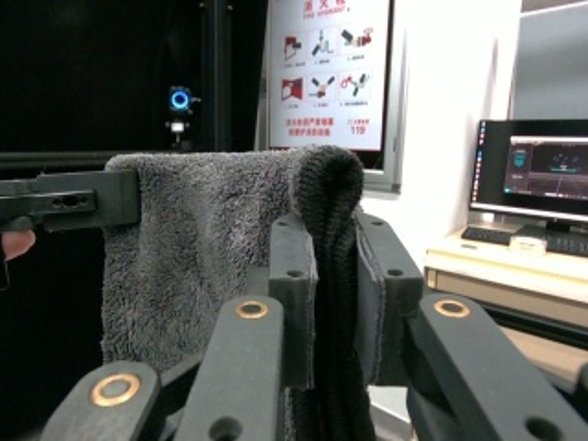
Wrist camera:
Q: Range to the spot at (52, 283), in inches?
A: That's 50.0 inches.
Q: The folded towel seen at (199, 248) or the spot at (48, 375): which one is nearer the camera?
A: The folded towel seen at (199, 248), I think.
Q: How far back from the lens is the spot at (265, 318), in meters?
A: Depth: 0.067 meters.
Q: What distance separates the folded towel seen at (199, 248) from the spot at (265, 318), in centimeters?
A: Straight line: 10.3 centimeters.
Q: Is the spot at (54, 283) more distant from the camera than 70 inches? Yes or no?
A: No.
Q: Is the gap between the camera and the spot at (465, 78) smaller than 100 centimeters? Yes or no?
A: No.
